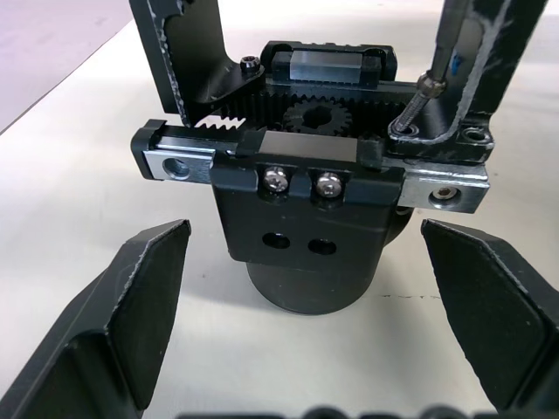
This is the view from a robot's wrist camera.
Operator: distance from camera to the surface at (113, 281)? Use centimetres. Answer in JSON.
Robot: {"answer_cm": 6.5}
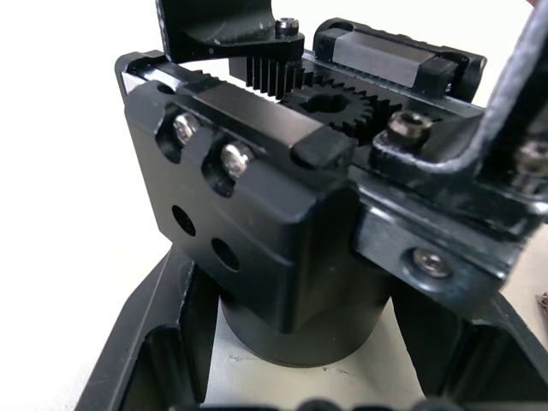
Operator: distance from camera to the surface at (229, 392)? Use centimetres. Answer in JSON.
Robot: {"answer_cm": 8.2}
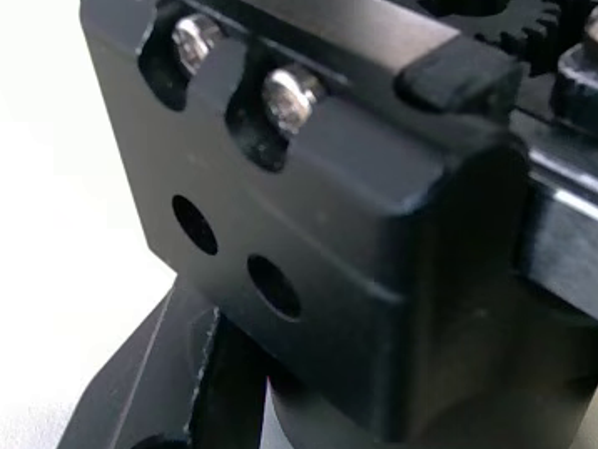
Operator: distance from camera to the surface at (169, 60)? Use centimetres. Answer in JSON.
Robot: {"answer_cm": 5.6}
